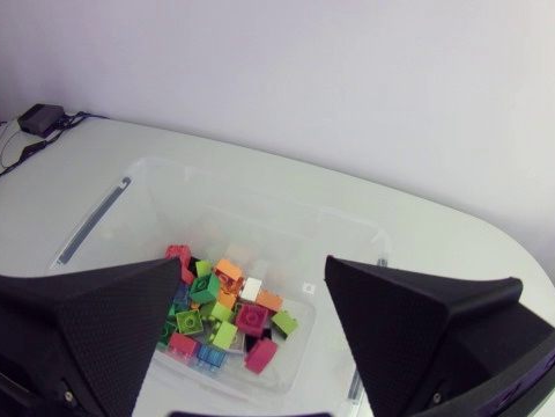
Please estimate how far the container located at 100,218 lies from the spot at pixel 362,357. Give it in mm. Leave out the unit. 262
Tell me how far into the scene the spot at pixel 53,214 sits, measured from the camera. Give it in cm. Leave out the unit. 40.6
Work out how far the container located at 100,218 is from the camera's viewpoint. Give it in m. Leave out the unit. 0.227
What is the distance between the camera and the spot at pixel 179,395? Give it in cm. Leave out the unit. 25.7
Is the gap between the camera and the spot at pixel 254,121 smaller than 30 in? Yes
